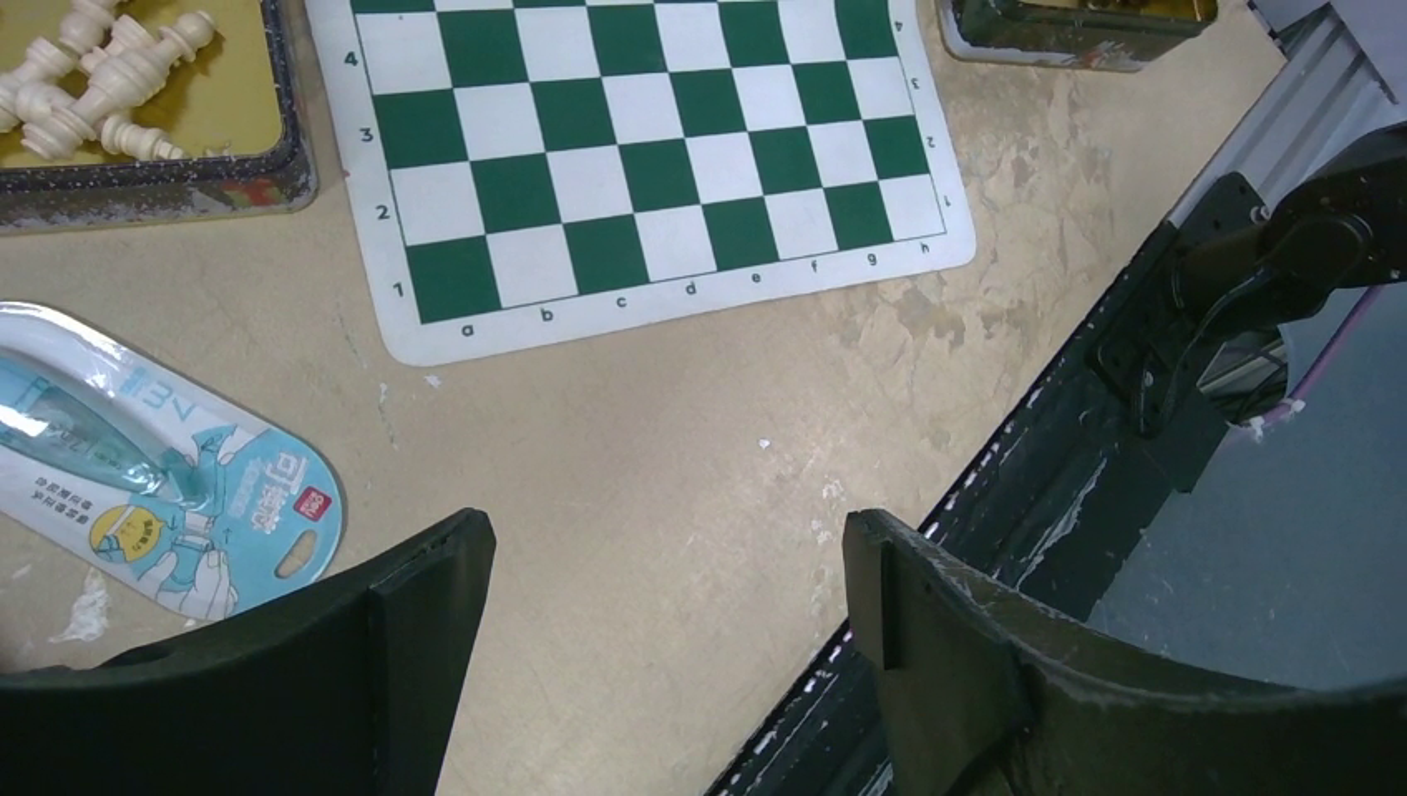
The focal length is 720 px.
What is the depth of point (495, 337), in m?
0.34
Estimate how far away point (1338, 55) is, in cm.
55.9
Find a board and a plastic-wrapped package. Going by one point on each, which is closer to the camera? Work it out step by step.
Board: pixel (632, 161), depth ≈ 36.7 cm
Plastic-wrapped package: pixel (158, 481), depth ≈ 27.6 cm
Depths: 27.6 < 36.7
Closer to the camera: plastic-wrapped package
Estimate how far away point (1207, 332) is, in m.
0.45
